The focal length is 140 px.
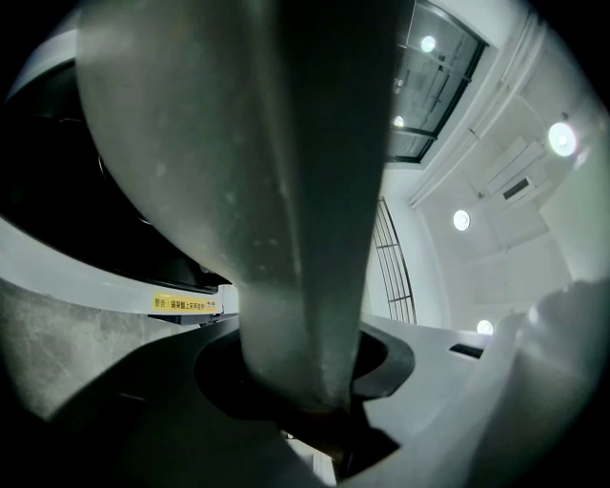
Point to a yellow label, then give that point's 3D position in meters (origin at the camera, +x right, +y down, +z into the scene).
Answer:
(183, 303), at (-0.102, 0.053, 0.095)

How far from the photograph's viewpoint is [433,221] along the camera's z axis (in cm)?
349.3

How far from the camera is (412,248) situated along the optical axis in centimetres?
370.1

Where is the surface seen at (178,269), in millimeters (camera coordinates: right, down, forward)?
(-105, 24, 97)

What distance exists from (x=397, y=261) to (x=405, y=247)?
0.531 m

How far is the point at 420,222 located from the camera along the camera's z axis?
12.959ft

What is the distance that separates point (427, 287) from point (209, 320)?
5.033 meters

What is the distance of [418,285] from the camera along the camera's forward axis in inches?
132.12

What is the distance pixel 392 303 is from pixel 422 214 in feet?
9.894

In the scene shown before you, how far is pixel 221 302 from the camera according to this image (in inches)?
5.91

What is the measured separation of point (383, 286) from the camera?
343.9cm

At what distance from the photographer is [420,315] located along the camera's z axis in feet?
10.115

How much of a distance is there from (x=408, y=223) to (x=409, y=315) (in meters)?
2.759

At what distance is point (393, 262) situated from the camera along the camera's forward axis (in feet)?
11.889

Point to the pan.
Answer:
[249, 161]

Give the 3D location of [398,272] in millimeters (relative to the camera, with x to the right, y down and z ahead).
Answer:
(2643, 869, 3535)
